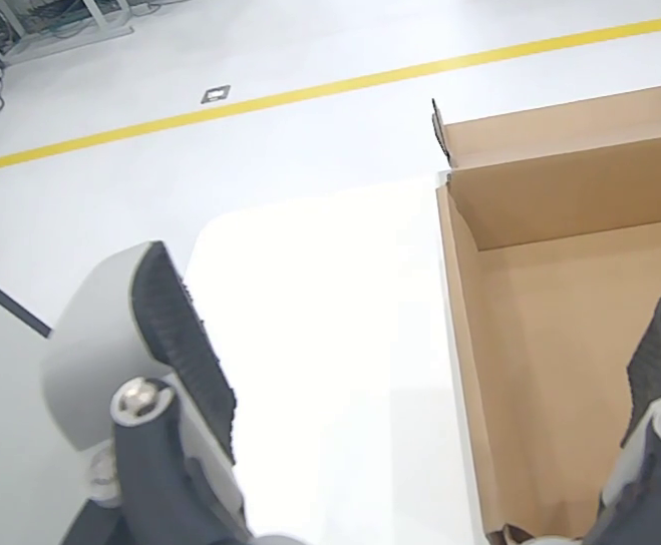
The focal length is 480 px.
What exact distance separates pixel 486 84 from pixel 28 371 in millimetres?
1658

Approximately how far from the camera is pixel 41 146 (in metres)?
2.41

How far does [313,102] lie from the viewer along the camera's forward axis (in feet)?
6.45

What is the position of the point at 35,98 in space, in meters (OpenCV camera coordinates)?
(-1.601, -0.949, 2.822)

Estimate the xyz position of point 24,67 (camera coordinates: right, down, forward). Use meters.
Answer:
(-1.921, -1.291, 3.250)

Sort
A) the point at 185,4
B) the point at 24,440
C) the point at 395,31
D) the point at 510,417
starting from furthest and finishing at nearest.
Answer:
the point at 185,4
the point at 395,31
the point at 24,440
the point at 510,417

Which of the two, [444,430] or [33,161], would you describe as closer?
[444,430]

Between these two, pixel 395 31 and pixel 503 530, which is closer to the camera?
pixel 503 530

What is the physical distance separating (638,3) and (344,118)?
1346mm

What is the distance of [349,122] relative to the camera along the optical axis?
1.80 meters

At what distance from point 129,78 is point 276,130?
1.20 meters

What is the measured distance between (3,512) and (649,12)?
2.39m

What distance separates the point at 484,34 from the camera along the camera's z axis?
1941mm

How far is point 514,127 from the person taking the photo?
0.51 meters

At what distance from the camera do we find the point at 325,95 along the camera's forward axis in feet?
6.50

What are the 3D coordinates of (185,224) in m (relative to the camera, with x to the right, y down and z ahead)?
(-0.479, -0.159, 1.692)

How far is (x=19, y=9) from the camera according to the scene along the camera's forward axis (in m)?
3.66

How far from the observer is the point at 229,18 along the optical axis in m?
2.85

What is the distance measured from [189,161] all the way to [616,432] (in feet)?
6.30

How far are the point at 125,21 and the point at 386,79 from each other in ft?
7.16

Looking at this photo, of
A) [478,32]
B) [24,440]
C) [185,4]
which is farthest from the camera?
[185,4]

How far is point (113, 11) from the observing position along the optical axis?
11.165ft

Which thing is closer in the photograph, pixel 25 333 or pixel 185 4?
pixel 25 333
